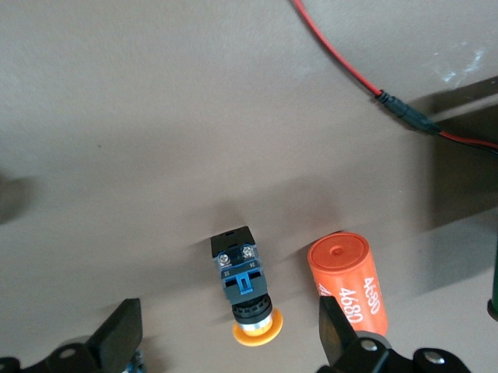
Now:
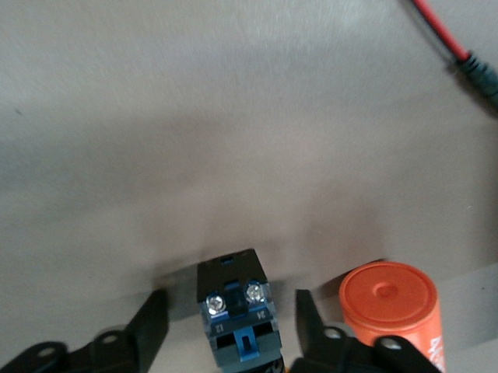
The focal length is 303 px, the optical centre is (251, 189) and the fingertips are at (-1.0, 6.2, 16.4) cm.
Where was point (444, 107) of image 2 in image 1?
[372, 125]
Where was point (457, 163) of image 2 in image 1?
[387, 161]
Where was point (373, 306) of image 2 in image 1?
[329, 260]
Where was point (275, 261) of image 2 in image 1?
[262, 234]
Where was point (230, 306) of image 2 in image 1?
[232, 259]
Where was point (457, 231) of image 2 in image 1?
[393, 209]
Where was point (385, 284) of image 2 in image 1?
[337, 246]
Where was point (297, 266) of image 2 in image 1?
[278, 237]
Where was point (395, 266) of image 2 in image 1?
[346, 235]
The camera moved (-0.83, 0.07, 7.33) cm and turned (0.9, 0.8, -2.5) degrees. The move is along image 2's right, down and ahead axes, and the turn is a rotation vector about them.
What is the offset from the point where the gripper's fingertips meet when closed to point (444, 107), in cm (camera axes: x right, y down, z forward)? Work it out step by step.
In image 1: (372, 125)
Lens distortion: small
With the camera's turn undone = (372, 125) rotated by (-0.9, -0.8, 2.5) degrees = (369, 135)
Parallax in x = 369 - 444 = -75 px
Pixels from centre = 369 - 251 = 118 px
Depth = (focal length * move right - pixels from centre * move ahead) / parallax = (303 * (-0.83) - 118 * 7.33) / (-75) = (-251.49 - 864.94) / (-75) = -1116.43 / (-75) = 14.9 cm
Right of the camera = (x - centre x) * depth / focal length = (444 - 251) * 14.9 / 303 = 9.5 cm
Down from the camera = (y - centre y) * depth / focal length = (107 - 189) * 14.9 / 303 = -4.0 cm
From the fingertips = (right, down, depth) - fingertips = (9.5, -4.0, 14.9) - (-1.0, 6.2, 16.4) = (10.5, -10.2, -1.5) cm
Between the fingers? no
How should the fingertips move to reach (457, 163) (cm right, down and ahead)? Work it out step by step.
In image 1: (387, 161)
Lens distortion: small
With the camera's turn undone = (387, 161) rotated by (-0.9, -0.8, 2.5) degrees = (383, 172)
Parallax in x = 383 - 457 = -74 px
Pixels from centre = 383 - 251 = 132 px
Depth = (focal length * move right - pixels from centre * move ahead) / parallax = (303 * (-0.83) - 132 * 7.33) / (-74) = (-251.49 - 967.56) / (-74) = -1219.05 / (-74) = 16.5 cm
Right of the camera ≈ 11.4 cm
Down from the camera ≈ -1.5 cm
From the fingertips = (right, down, depth) - fingertips = (11.4, -1.5, 16.5) - (-1.0, 6.2, 16.4) = (12.4, -7.7, 0.1) cm
Between the fingers? no
